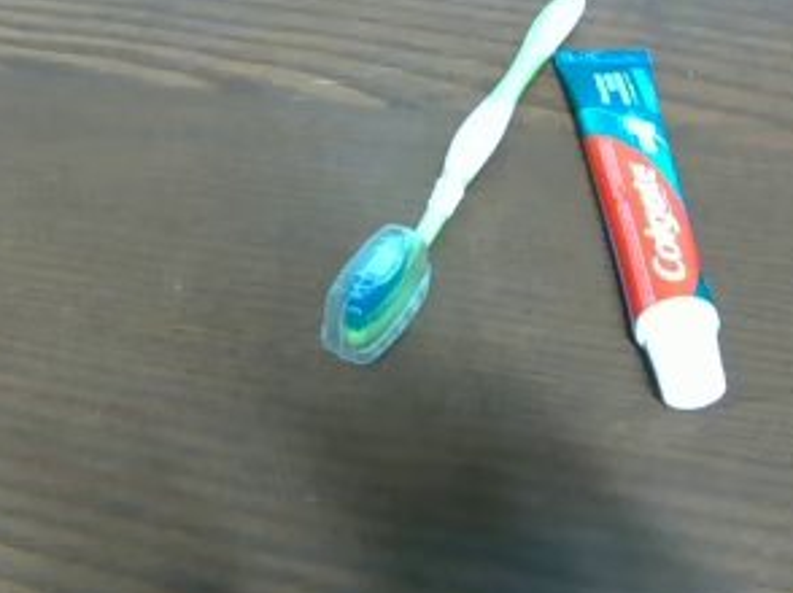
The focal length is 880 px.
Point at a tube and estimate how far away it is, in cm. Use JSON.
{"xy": [608, 76], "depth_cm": 30.0}
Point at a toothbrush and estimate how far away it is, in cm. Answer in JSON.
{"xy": [378, 292], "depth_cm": 23.4}
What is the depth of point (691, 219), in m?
0.28
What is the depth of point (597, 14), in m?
0.34
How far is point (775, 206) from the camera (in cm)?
27.9
